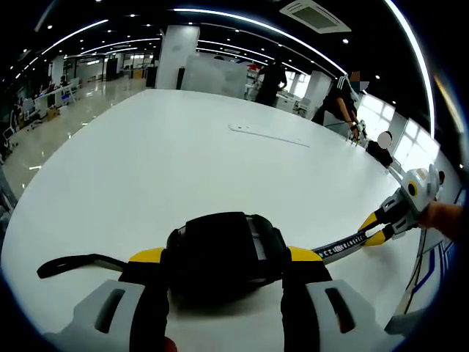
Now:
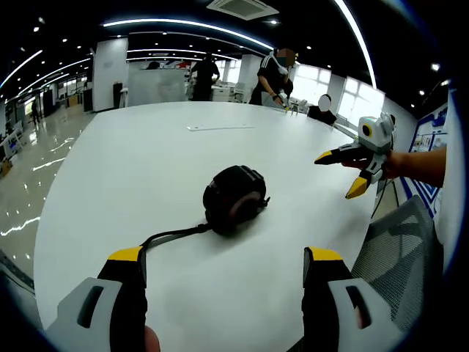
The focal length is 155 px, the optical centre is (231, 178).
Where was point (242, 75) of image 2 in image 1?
[309, 92]
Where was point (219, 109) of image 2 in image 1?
[276, 117]
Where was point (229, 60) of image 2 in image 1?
[299, 73]
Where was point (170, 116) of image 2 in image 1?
[219, 110]
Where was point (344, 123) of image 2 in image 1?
[397, 169]
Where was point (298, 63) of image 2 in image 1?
[365, 92]
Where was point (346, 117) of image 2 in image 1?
[400, 163]
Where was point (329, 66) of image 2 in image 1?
[394, 102]
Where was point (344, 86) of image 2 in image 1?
[405, 127]
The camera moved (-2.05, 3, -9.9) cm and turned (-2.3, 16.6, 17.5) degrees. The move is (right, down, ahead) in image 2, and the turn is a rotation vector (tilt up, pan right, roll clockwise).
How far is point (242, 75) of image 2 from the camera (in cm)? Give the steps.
Same point in image 1: (309, 92)
Lens distortion: too large to triangulate
Depth ≈ 533.6 cm
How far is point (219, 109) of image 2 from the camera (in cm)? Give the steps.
Same point in image 1: (276, 117)
Lens distortion: too large to triangulate
Depth ≈ 90.0 cm
